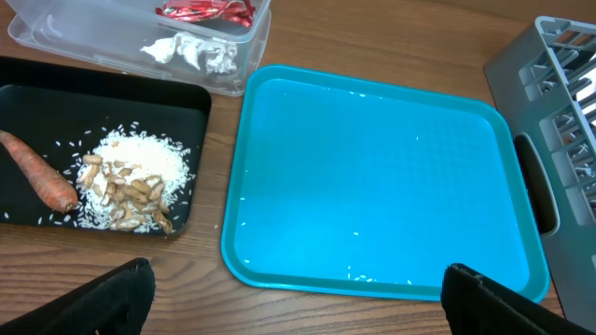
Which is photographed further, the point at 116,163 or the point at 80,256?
the point at 116,163

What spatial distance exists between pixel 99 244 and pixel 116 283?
11.64 inches

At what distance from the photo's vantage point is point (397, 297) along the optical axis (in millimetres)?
337

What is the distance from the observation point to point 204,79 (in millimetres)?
404

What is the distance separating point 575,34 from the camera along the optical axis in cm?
48.1

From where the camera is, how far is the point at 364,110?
449 mm

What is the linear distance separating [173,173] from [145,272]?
285 mm

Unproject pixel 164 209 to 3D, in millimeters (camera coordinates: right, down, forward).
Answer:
(-145, 46, 330)

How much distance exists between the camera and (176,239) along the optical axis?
0.334 m

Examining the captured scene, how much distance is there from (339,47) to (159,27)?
27.4 centimetres

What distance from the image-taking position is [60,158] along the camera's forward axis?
0.343m

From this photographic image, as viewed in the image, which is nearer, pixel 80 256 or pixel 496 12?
pixel 80 256

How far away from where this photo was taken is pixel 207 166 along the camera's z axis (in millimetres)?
375

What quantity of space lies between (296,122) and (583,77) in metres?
0.484

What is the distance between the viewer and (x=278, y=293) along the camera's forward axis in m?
0.331

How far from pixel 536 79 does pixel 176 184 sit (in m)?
0.530

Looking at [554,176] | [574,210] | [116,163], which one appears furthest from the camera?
[554,176]

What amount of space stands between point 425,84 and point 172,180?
41.5 cm

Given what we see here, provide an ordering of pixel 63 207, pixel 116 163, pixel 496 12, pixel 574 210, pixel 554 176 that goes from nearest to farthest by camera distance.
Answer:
pixel 63 207
pixel 116 163
pixel 574 210
pixel 554 176
pixel 496 12

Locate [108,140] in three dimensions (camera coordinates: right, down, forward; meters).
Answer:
(-0.226, -0.032, 0.360)

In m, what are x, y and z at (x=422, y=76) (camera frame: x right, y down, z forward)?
(0.209, -0.151, 0.503)

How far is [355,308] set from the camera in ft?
1.114
